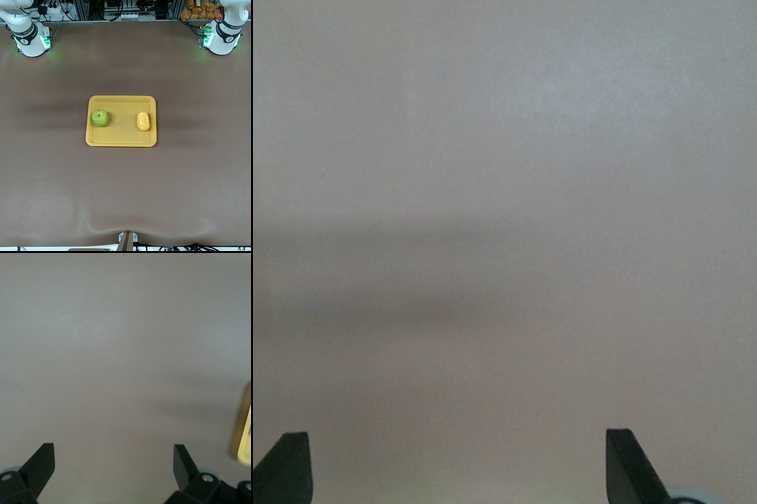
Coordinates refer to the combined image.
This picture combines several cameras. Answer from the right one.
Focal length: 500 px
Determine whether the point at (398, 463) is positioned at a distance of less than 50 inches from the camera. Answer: Yes
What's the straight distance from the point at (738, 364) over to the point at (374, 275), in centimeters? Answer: approx 48.4 centimeters
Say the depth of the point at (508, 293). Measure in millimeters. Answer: Around 640 millimeters.
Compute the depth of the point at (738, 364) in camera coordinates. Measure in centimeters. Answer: Roughly 65.2 centimeters from the viewpoint.
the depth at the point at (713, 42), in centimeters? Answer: 57.2 centimeters or so.
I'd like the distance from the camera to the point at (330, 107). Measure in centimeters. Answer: Roughly 59.7 centimeters from the viewpoint.
